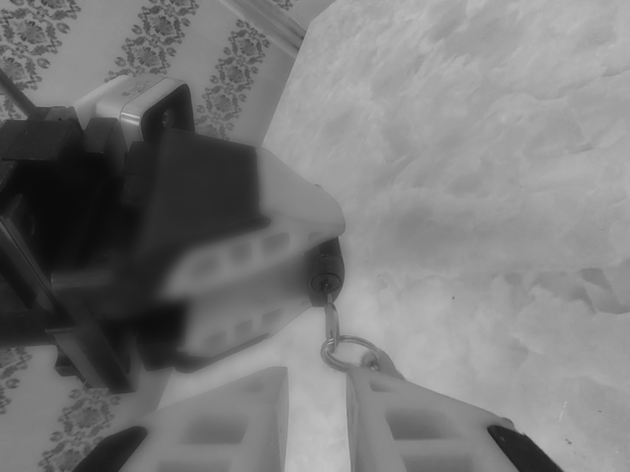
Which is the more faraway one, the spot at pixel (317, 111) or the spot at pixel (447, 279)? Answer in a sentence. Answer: Between the spot at pixel (447, 279) and the spot at pixel (317, 111), the one that lies farther from the camera is the spot at pixel (317, 111).
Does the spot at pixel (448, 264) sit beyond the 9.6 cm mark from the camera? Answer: yes
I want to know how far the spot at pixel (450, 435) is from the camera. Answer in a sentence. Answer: The z-distance from the camera to the spot at pixel (450, 435) is 6.6 cm.
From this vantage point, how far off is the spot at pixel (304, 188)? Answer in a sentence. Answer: The spot at pixel (304, 188) is at a depth of 13.5 cm.
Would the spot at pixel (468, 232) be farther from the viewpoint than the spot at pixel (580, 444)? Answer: yes
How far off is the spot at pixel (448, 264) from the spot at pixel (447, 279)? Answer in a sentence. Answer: The spot at pixel (448, 264) lies at a distance from the spot at pixel (447, 279) of about 1.0 cm.
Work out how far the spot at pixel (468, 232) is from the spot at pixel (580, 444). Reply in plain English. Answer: Straight-line distance, the spot at pixel (468, 232) to the spot at pixel (580, 444): 12.1 cm.
